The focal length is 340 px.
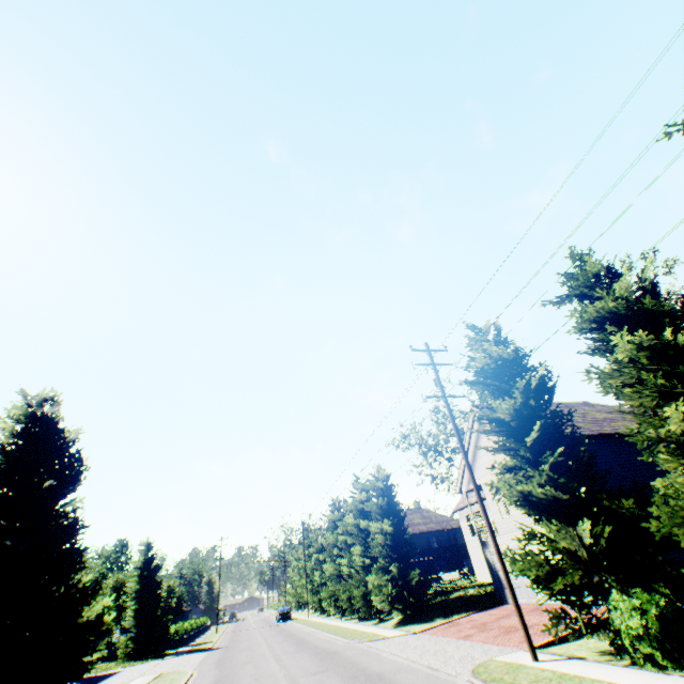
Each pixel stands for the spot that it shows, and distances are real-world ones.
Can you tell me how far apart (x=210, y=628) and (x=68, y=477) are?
61.6m

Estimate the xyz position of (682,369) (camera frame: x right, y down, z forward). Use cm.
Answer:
(814, 65, 818)

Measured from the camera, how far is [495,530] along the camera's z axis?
22.3m

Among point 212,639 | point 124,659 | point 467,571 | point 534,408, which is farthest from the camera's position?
point 467,571

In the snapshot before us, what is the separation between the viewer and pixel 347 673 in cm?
1313

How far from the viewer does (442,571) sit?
54844 mm

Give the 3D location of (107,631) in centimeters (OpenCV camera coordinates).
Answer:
(-1089, 1342, 1588)

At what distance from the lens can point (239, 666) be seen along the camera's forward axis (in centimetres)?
1891

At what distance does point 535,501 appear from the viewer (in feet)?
39.9

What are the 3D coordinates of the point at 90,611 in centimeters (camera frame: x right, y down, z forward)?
(-1245, 1335, 1692)

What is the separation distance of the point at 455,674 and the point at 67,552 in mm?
18409

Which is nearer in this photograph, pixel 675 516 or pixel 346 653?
pixel 675 516

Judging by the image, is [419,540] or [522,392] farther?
[419,540]

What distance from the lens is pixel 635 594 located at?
8.53 metres

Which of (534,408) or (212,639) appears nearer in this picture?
(534,408)

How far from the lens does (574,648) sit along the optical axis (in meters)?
11.5

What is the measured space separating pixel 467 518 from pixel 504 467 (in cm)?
2417

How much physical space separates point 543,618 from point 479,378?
1139 cm

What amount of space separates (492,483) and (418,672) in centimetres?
692

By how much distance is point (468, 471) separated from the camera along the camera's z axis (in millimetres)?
13562

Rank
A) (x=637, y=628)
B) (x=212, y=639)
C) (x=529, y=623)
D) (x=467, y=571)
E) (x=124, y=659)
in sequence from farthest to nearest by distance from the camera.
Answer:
1. (x=467, y=571)
2. (x=212, y=639)
3. (x=124, y=659)
4. (x=529, y=623)
5. (x=637, y=628)

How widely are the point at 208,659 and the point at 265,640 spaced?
729 cm

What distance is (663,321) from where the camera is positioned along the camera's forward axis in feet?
29.6
